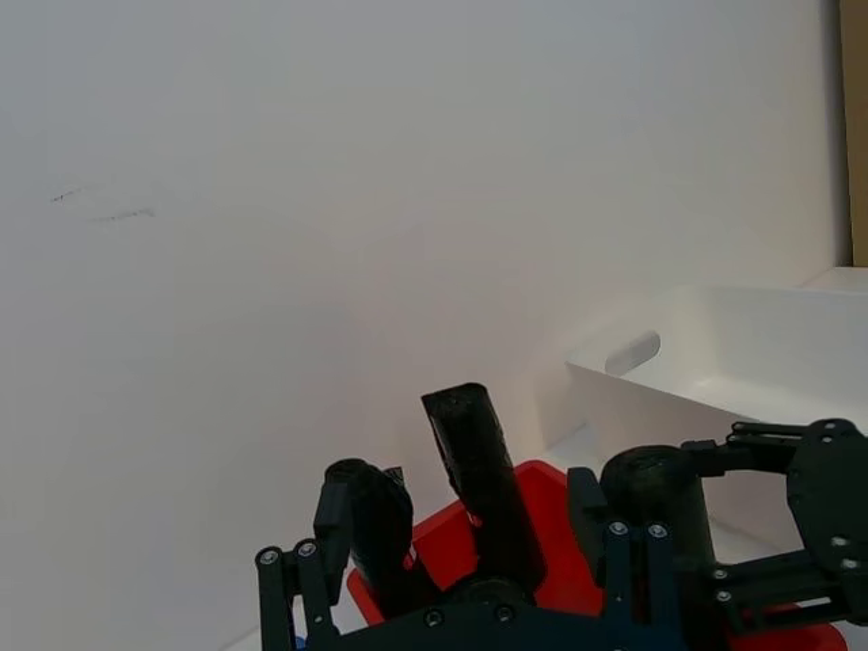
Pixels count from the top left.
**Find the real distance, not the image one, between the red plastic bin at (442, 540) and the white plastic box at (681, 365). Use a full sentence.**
The distance separating the red plastic bin at (442, 540) and the white plastic box at (681, 365) is roughly 0.333 m.

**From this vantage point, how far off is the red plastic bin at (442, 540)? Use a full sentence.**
Judging by eye, the red plastic bin at (442, 540) is 0.403 m from the camera.

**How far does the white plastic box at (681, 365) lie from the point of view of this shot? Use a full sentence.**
Seen from the camera, the white plastic box at (681, 365) lies at a depth of 0.575 m.

